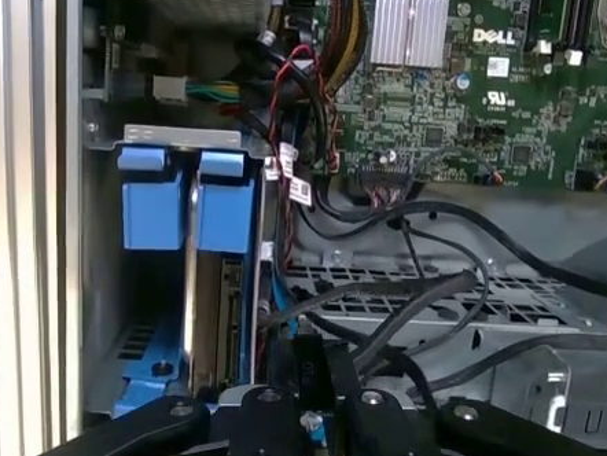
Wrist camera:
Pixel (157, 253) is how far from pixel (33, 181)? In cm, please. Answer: I'd say 9.8cm.
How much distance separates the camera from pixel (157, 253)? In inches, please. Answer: Somewhere near 13.2in.
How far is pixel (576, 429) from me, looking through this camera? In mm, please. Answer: I'd estimate 313mm.
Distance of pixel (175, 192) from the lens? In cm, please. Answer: I'd estimate 20.7cm.
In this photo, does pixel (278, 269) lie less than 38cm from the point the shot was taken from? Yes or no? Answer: yes
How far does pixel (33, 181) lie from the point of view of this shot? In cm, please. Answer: Around 34.5cm.
